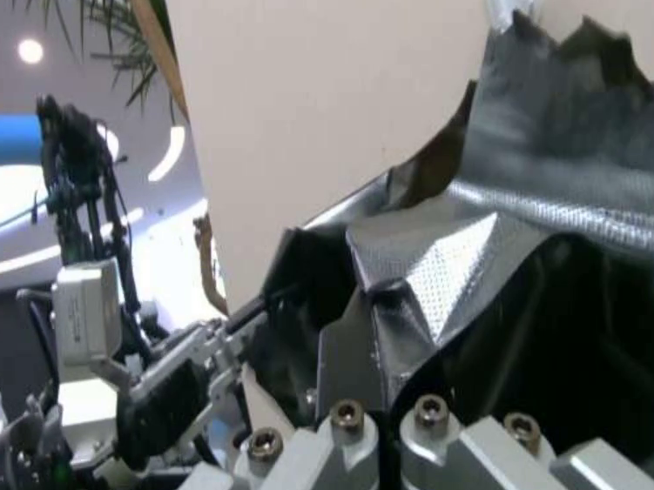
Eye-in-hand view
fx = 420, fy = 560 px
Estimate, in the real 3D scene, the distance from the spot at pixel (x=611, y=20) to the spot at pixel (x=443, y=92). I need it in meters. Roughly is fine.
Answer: About 0.15m.
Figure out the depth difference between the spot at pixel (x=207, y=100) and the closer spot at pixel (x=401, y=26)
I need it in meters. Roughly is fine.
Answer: About 0.28m.
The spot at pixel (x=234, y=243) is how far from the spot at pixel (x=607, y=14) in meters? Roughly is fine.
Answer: About 0.58m.
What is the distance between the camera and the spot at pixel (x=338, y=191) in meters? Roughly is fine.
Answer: About 0.56m.
